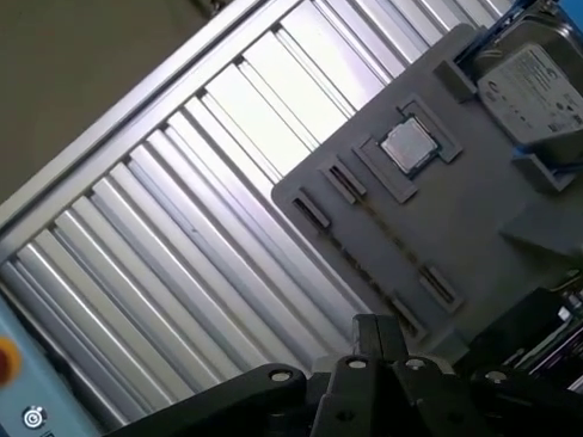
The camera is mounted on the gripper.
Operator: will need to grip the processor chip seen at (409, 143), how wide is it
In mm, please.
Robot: 32 mm
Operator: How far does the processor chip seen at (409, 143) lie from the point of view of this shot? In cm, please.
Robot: 35.6 cm
